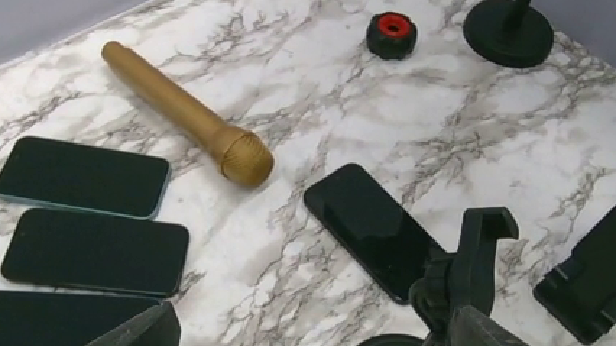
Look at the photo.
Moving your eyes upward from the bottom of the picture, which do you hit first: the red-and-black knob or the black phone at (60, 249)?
the black phone
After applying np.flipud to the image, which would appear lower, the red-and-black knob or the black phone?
the red-and-black knob
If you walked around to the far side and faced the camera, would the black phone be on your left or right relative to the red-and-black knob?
right
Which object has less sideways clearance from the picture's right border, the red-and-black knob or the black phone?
the red-and-black knob
